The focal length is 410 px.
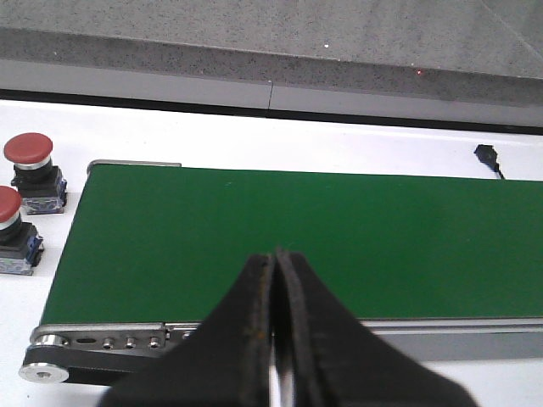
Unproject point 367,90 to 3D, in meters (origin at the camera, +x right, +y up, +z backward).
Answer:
(0.124, 0.123, -0.543)

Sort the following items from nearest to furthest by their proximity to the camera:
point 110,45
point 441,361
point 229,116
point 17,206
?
point 17,206 → point 441,361 → point 110,45 → point 229,116

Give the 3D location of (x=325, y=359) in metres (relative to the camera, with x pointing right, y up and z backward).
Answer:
(0.008, -0.027, -0.064)

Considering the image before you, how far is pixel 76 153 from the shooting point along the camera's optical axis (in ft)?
1.53

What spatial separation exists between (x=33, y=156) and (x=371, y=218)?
0.29 meters

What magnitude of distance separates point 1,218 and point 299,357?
31.1 cm

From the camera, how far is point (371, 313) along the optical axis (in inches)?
11.63

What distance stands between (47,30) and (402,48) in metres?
0.43

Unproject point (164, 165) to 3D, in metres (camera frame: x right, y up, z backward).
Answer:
(-0.097, 0.017, -0.373)

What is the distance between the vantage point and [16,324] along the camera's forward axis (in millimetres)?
326

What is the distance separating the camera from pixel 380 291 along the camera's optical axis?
31.0cm

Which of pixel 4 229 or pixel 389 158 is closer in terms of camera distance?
pixel 4 229

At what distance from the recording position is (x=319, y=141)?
21.43 inches

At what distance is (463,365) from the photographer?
0.35 meters

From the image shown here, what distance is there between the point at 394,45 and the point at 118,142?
1.224 ft

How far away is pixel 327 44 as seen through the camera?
0.53 metres

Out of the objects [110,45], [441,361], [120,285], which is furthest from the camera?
[110,45]

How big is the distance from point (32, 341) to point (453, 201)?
352mm

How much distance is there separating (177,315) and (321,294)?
0.21 metres

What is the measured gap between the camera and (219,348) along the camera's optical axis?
68 millimetres

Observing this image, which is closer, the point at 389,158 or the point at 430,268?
the point at 430,268

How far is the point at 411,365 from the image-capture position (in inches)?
2.47

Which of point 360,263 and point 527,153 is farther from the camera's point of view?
point 527,153
